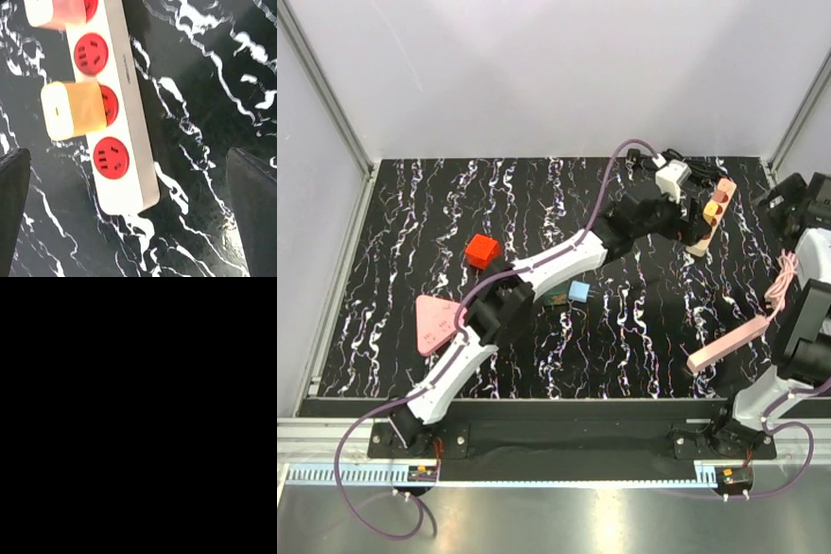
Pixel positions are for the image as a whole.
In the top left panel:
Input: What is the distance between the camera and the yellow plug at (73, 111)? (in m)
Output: Roughly 0.278 metres.
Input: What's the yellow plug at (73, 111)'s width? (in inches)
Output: Close to 2.0 inches.
